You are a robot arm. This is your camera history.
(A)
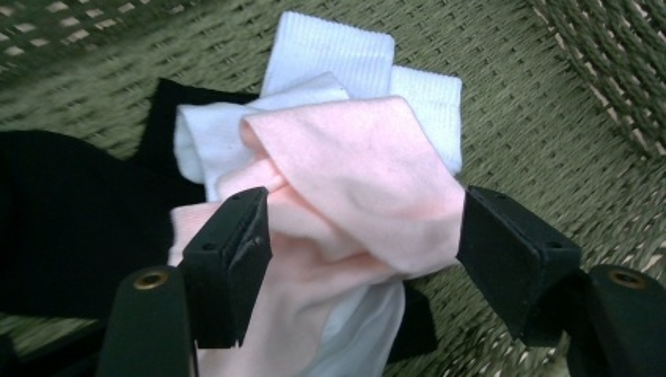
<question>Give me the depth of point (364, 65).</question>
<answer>Maybe 7.6 inches.</answer>
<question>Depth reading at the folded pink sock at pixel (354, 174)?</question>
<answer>Around 4.8 inches.</answer>
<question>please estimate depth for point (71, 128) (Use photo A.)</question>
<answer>It's roughly 6.6 inches from the lens.</answer>
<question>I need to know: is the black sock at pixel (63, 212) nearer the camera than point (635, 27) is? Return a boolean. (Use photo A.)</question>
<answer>True</answer>
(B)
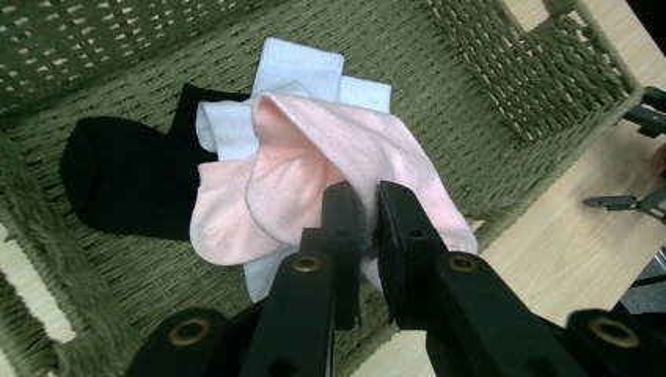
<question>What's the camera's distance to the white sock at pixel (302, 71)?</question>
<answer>That's 11.3 inches.</answer>
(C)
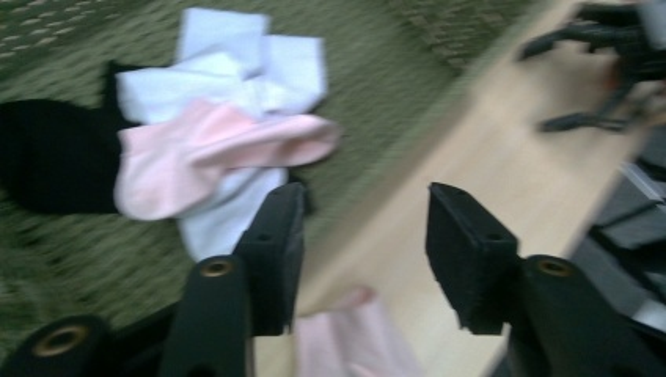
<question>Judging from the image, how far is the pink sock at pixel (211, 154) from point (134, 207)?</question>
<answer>They're about 2.2 inches apart.</answer>
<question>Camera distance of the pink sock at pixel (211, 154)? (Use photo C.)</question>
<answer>8.5 inches from the camera.</answer>
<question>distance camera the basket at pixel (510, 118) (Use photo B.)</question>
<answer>I'd estimate 13.4 inches.</answer>
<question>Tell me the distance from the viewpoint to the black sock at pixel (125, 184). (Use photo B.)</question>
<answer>Depth: 9.3 inches.</answer>
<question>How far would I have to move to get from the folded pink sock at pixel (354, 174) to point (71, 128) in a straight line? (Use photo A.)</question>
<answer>Roughly 5.8 inches.</answer>
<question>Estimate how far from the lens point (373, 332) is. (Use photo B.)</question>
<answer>It's roughly 6.9 inches from the lens.</answer>
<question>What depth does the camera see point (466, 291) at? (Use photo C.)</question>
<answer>Roughly 3.0 inches from the viewpoint.</answer>
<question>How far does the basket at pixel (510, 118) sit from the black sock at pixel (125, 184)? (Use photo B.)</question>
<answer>13.6 inches or so.</answer>
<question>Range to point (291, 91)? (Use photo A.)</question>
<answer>I'd say 6.7 inches.</answer>
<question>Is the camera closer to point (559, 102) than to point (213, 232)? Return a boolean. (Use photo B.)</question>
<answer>False</answer>
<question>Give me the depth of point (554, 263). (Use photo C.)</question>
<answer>It's 2.7 inches away.</answer>
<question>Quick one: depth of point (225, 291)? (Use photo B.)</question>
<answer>Maybe 9.9 inches.</answer>
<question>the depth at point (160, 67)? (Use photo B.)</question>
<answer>10.6 inches.</answer>
